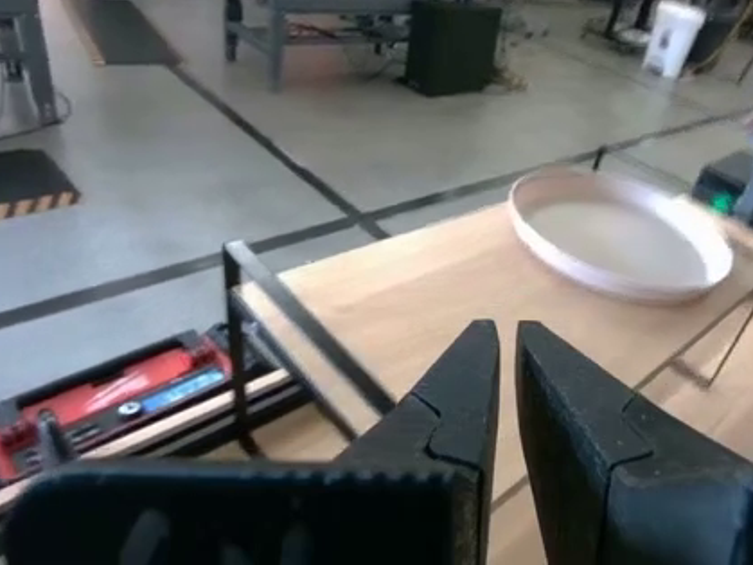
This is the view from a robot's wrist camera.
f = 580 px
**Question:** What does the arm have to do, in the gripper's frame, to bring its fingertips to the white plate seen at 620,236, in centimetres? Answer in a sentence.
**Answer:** Move 12.9 centimeters to the right, 10.9 centimeters down and 38.1 centimeters forward.

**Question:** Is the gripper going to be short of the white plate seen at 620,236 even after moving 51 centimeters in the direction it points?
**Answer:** no

